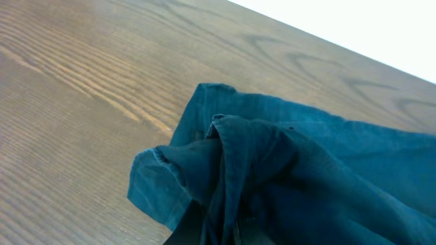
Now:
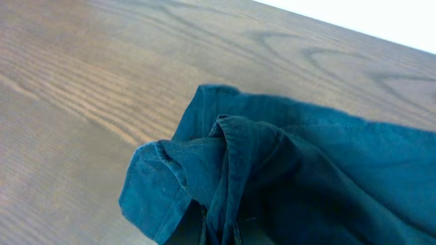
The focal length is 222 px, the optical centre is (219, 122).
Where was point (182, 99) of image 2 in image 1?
[181, 85]
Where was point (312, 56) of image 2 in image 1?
[297, 60]
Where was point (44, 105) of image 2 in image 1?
[49, 80]
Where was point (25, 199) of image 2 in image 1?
[28, 162]
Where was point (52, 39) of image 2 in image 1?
[57, 22]
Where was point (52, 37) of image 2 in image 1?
[58, 20]
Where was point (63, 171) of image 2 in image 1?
[66, 139]
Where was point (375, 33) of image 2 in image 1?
[349, 46]
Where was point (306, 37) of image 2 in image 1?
[293, 44]
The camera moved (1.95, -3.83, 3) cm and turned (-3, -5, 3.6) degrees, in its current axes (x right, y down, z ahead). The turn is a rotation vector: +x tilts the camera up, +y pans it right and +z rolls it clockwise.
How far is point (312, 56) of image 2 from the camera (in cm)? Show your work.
Same point in image 1: (297, 60)
Lens distortion: small
Without the rotation = (297, 60) rotated by (3, 5, -3.6) degrees = (316, 39)
Parallax in y = 39 - 56 = -17 px
Pixels from centre = 39 - 122 = -83 px
Depth = (focal length * move down - pixels from centre * move ahead) / parallax = (222 * (-3.83) - (-83) * 3) / (-17) = (-850.26 - (-249)) / (-17) = -601.26 / (-17) = 35.4 cm
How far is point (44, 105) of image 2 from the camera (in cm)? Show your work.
Same point in image 1: (49, 80)
Lens distortion: small
Without the rotation = (49, 80) rotated by (3, 5, -3.6) degrees = (74, 80)
Parallax in x = 74 - 44 = 30 px
Pixels from centre = 74 - 219 = -145 px
Depth = (focal length * move right - pixels from centre * move ahead) / parallax = (222 * 1.95 - (-145) * 3) / 30 = (432.9 - (-435)) / 30 = 867.9 / 30 = 28.9 cm
